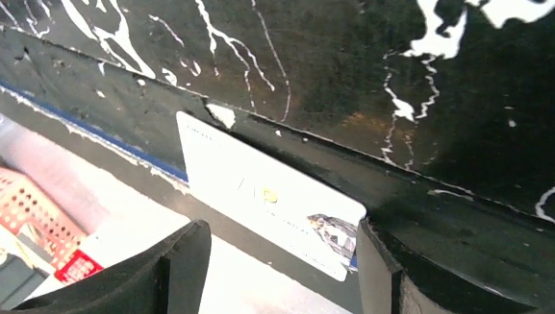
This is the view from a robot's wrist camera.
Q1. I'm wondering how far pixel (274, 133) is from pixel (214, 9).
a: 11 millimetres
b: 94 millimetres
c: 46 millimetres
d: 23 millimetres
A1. c

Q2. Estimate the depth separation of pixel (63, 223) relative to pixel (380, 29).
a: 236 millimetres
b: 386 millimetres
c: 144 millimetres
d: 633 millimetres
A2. d

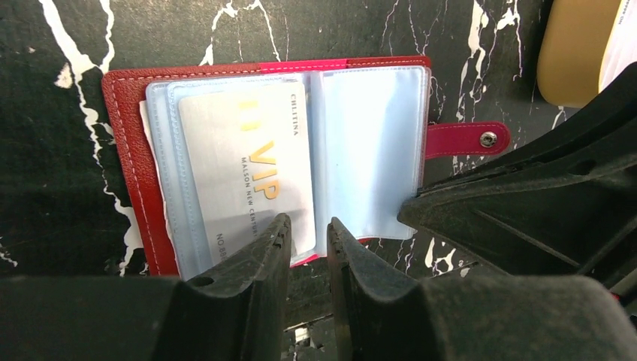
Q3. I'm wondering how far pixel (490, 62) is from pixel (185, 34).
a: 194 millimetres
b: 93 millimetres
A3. a

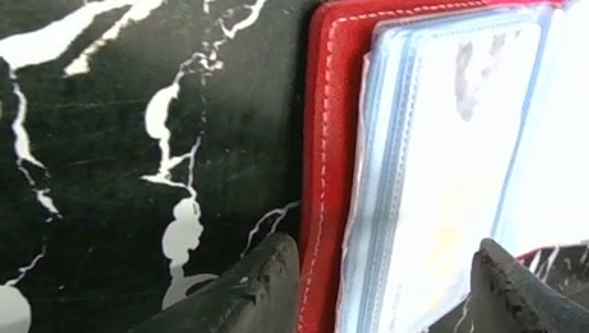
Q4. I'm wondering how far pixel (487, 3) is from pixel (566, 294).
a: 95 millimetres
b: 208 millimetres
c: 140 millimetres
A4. b

